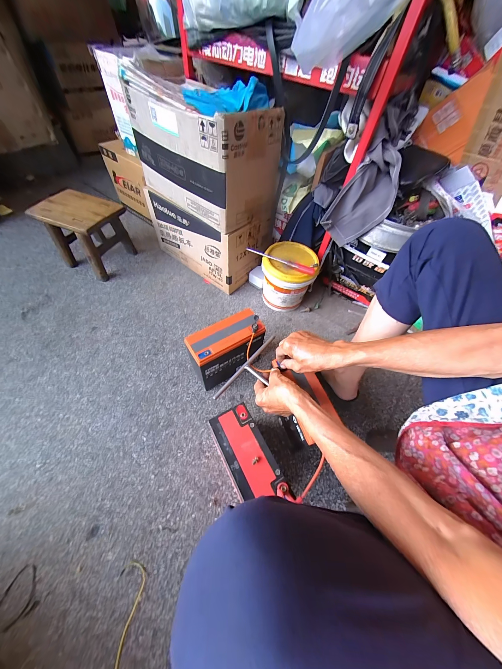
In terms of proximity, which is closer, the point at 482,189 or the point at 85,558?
the point at 85,558

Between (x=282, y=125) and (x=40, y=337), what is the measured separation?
3.006 ft

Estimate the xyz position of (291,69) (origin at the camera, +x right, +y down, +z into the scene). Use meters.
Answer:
(0.095, -0.625, 0.533)

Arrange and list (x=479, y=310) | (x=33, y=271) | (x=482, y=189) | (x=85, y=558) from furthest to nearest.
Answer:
(x=33, y=271) > (x=482, y=189) > (x=85, y=558) > (x=479, y=310)

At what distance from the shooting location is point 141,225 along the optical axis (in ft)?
3.609

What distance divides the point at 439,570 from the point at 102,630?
54.6cm

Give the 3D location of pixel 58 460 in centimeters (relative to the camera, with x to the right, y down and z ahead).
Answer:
(-43.7, 28.7, 51.1)

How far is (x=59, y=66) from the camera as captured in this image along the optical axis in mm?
1267

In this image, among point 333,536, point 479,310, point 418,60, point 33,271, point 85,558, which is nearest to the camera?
point 333,536

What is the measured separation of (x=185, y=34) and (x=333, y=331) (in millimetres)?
973

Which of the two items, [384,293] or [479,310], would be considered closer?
[479,310]

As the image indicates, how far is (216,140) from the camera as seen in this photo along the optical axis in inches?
18.88

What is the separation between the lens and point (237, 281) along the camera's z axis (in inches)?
32.82

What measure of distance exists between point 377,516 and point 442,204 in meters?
0.833

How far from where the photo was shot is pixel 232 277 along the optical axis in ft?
2.603

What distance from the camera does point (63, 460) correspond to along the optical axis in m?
0.513

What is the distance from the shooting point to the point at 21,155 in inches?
44.87

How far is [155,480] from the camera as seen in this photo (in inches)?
19.68

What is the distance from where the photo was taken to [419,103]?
58.0 cm

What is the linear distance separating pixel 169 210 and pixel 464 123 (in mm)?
822

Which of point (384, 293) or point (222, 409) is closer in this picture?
point (384, 293)

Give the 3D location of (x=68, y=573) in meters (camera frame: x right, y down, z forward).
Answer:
(-0.334, 0.437, 0.413)

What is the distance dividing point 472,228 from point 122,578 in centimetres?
82.4
